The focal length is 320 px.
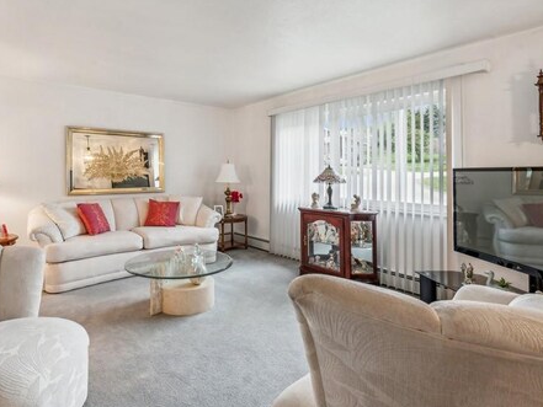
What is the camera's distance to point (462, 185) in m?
2.97

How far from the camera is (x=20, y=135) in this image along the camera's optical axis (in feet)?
11.3

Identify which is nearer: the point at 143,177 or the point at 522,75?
the point at 522,75

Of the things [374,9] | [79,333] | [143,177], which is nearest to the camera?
[79,333]

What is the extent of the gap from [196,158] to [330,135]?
2.29 m

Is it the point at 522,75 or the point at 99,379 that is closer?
the point at 99,379

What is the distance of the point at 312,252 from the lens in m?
4.04

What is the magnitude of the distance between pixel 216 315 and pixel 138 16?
247cm

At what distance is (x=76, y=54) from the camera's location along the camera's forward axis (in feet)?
9.01

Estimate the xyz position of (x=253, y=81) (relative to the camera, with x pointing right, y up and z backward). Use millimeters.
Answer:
(-255, 1552, -3918)

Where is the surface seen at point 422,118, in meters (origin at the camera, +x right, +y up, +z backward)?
(1.46, 0.86, -3.36)

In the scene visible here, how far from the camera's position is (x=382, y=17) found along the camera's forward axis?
241 centimetres

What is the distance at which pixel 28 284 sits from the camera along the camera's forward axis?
152 cm

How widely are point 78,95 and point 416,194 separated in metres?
4.28

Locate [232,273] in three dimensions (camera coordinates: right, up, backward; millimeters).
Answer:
(-515, -849, -3934)

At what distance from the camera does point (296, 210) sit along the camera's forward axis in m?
4.67

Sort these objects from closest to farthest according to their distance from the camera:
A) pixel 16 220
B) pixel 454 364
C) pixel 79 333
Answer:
1. pixel 454 364
2. pixel 79 333
3. pixel 16 220

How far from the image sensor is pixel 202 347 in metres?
2.26

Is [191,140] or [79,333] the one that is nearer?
[79,333]

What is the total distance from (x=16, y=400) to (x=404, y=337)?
128cm

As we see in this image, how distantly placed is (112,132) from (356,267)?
363 cm

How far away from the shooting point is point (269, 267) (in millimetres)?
4284

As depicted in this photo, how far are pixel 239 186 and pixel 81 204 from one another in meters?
2.66
